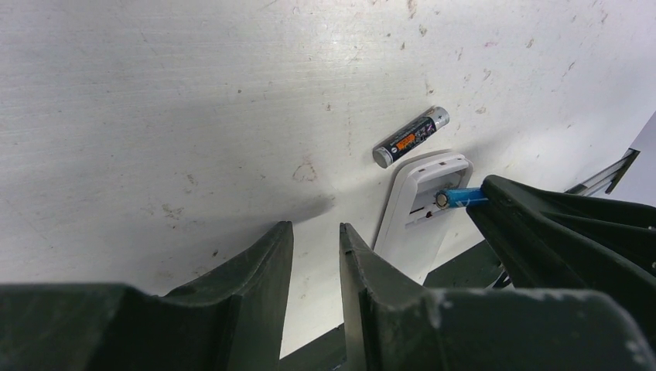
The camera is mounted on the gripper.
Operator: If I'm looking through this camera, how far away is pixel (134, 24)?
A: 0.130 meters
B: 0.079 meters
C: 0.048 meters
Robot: B
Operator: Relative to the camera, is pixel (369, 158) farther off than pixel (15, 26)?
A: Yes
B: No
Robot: A
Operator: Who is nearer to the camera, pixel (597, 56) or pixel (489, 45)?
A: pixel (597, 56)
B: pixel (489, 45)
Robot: B
